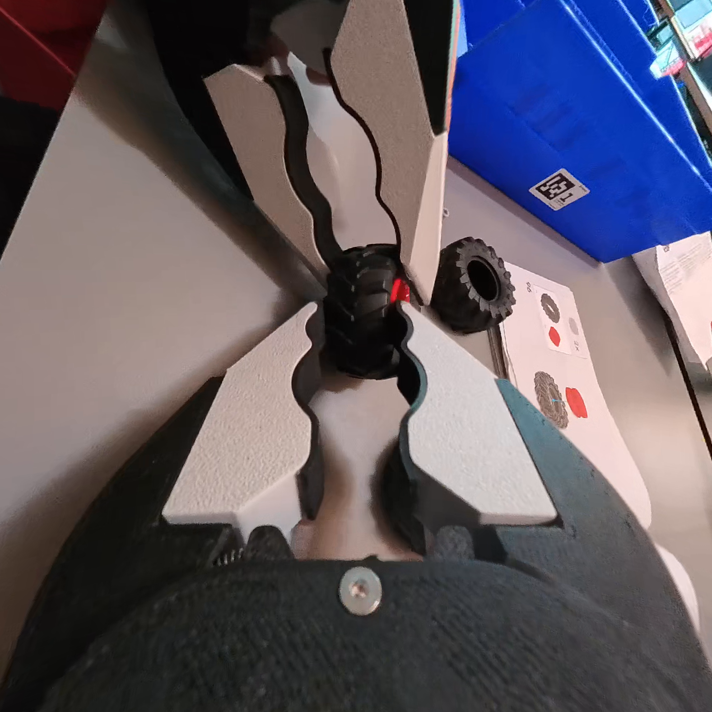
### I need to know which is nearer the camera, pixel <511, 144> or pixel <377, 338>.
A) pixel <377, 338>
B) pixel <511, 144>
A) pixel <377, 338>

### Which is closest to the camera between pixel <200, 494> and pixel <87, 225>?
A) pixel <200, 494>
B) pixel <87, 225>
A) pixel <200, 494>

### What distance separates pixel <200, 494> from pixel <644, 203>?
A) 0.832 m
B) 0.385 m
B) 0.385 m

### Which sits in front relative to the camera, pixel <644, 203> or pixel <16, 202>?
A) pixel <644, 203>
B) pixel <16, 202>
B) pixel <16, 202>

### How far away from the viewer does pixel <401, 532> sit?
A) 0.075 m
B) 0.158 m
B) 0.158 m

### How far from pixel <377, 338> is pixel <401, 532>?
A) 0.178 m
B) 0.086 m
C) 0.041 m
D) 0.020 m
B) 0.086 m

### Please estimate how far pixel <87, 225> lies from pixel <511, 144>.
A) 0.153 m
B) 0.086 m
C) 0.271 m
C) 0.271 m

